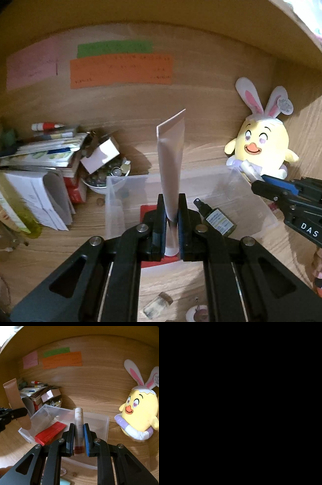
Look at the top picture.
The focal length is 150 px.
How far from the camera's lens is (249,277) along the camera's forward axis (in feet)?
0.14

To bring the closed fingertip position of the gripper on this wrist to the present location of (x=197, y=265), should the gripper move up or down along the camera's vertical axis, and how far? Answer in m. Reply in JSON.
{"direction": "down", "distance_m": 0.139}

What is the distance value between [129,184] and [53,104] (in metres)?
0.23

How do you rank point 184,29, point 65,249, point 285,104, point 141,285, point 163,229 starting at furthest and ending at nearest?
point 285,104
point 184,29
point 65,249
point 141,285
point 163,229

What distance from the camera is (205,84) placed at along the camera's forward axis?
308 millimetres

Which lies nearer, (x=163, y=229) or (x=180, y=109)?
(x=163, y=229)

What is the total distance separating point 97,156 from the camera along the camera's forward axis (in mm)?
264

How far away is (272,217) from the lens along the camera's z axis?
7.50 inches

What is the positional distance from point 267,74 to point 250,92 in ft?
0.36

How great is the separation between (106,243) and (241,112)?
0.43 m

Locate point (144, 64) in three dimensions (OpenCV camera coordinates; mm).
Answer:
(-36, -189, 256)

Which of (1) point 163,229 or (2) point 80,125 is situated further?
(2) point 80,125

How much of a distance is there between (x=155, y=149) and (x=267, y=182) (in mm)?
275

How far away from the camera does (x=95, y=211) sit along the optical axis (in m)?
0.28

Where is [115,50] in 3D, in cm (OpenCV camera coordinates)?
(-9.2, -20.8, 22.4)

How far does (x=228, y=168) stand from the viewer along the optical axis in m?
0.30

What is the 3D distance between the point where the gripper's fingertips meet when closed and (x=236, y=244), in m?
0.07

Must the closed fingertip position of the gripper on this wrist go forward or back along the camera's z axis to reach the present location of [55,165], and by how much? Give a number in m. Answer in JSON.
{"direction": "forward", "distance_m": 0.053}

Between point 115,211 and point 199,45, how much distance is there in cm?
36.2

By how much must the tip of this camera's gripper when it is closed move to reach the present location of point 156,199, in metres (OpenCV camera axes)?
(-0.019, 0.043, 0.173)

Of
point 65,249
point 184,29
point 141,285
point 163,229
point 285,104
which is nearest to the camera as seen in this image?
point 163,229

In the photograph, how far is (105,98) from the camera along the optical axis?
0.28m

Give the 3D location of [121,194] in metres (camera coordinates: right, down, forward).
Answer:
(-0.075, 0.064, 0.276)

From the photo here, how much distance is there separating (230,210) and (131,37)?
40.9 centimetres

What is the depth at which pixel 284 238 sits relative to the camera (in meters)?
0.21

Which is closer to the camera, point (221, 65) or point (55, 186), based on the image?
point (55, 186)

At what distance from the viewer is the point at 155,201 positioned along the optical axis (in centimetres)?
30.5
